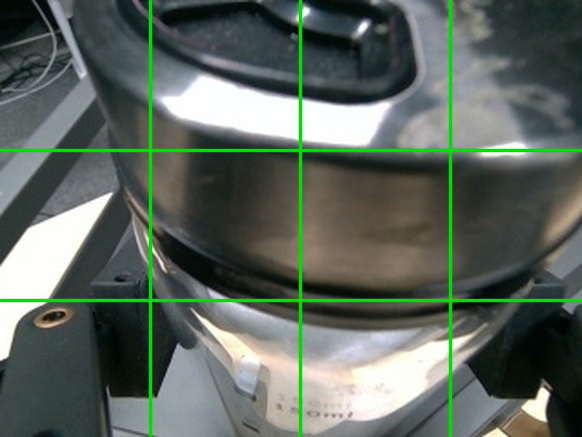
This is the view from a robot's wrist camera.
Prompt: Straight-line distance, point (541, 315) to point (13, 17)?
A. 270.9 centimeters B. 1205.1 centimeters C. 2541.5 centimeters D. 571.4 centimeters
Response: A. 270.9 centimeters

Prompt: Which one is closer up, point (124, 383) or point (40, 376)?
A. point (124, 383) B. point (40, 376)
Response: B. point (40, 376)

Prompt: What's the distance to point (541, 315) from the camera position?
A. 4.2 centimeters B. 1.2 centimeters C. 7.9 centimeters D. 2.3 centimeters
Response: C. 7.9 centimeters

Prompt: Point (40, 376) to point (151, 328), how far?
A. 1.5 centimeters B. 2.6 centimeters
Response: B. 2.6 centimeters

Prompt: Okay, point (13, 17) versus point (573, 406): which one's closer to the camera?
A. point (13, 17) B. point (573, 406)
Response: B. point (573, 406)

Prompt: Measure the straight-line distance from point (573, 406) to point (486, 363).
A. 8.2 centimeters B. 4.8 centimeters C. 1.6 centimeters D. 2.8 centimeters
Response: C. 1.6 centimeters

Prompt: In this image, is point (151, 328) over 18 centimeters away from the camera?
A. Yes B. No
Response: B. No

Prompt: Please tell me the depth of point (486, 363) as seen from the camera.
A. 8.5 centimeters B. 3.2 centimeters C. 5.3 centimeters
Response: A. 8.5 centimeters

